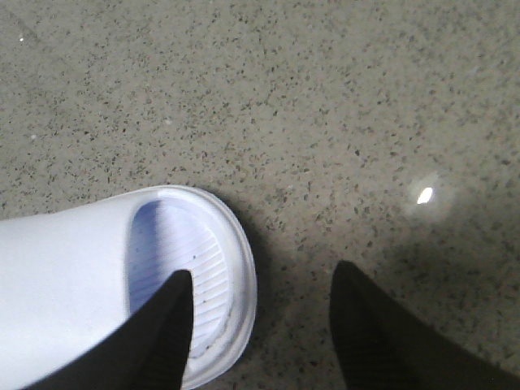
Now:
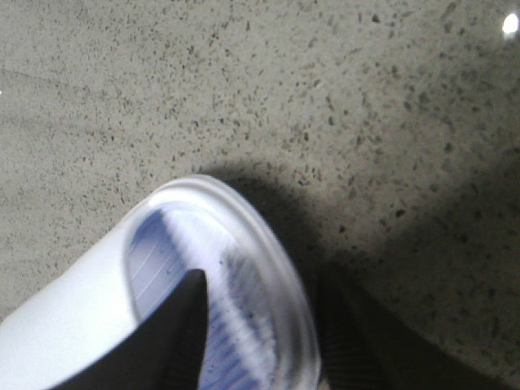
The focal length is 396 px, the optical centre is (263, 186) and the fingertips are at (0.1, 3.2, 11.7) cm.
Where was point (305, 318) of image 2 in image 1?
[252, 310]
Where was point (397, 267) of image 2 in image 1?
[310, 305]
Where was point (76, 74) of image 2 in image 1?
[114, 68]
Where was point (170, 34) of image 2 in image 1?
[214, 86]
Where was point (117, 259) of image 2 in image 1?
[120, 219]
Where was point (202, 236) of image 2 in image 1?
[187, 232]
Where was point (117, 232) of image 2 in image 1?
[123, 201]
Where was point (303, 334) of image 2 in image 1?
[246, 320]
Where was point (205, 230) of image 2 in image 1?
[193, 228]
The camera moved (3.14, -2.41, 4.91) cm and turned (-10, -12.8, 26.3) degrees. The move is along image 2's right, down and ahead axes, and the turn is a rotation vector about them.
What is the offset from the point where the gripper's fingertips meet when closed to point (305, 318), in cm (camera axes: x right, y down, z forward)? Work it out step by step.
Match in image 1: (252, 310)
Lens distortion: small
Without the rotation = (252, 310) rotated by (10, 12.8, -26.3) degrees = (378, 214)
Disparity in y = 214 - 318 = -104 px
Pixels from centre = 214 - 186 = 28 px
Depth = (focal length * move down - pixels from centre * move ahead) / disparity = (396 * (-2.41) - 28 * 4.91) / (-104) = (-954.36 - 137.48) / (-104) = -1091.84 / (-104) = 10.5 cm
Right of the camera = (x - centre x) * depth / focal length = (305 - 263) * 10.5 / 396 = 1.1 cm
Down from the camera = (y - centre y) * depth / focal length = (318 - 186) * 10.5 / 396 = 3.5 cm
From the fingertips = (right, down, depth) - fingertips = (1.1, 3.5, 10.5) - (0.1, 3.2, 11.7) = (1.0, 0.3, -1.2) cm
Between the fingers? yes
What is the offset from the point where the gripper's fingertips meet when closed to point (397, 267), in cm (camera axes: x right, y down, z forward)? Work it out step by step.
Match in image 1: (310, 305)
Lens distortion: small
Without the rotation = (310, 305) rotated by (10, 12.8, -26.3) degrees = (433, 186)
Disparity in y = 186 - 267 = -81 px
Pixels from centre = 186 - 186 = 0 px
Depth = (focal length * move down - pixels from centre * move ahead) / disparity = (396 * (-2.41) - 0 * 4.91) / (-81) = (-954.36 - 0) / (-81) = -954.36 / (-81) = 11.8 cm
Right of the camera = (x - centre x) * depth / focal length = (397 - 263) * 11.8 / 396 = 4.0 cm
Down from the camera = (y - centre y) * depth / focal length = (267 - 186) * 11.8 / 396 = 2.4 cm
From the fingertips = (right, down, depth) - fingertips = (4.0, 2.4, 11.8) - (0.1, 3.2, 11.7) = (3.9, -0.8, 0.1) cm
Between the fingers? maybe
